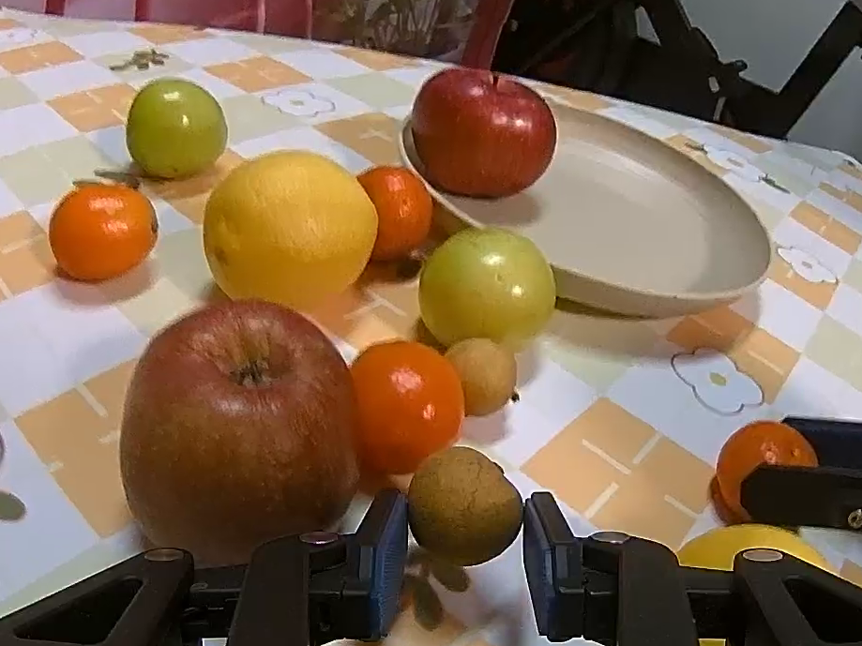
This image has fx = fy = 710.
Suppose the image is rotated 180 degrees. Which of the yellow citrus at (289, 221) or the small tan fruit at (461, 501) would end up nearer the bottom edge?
the yellow citrus
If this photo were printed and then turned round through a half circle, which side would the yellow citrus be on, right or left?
right
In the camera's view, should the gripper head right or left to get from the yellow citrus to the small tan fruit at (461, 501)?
right
